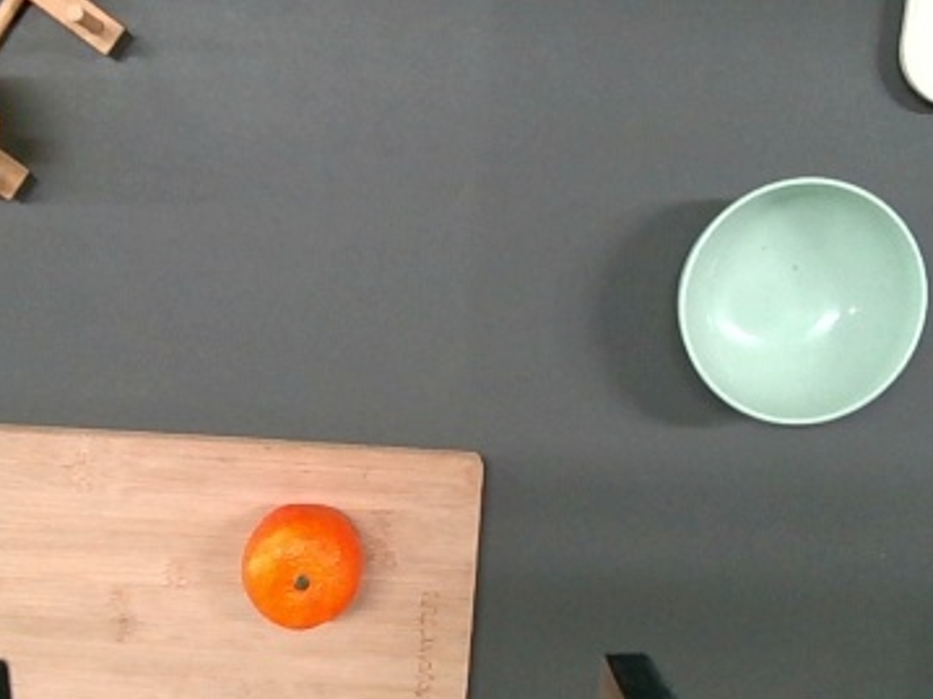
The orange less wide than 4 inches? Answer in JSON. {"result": true}
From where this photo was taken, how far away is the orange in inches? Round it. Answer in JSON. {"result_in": 22}
